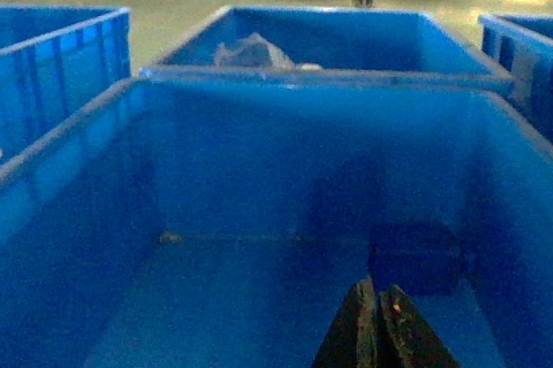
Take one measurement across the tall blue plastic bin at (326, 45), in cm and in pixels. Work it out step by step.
Actual size ≈ 34.4 cm
Endpoints: (184, 38), (482, 54)
Size in pixels = √((482 − 184)² + (54 − 38)²) = 298 px
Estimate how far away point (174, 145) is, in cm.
49.3
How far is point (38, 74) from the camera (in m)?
0.629
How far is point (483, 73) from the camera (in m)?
0.549
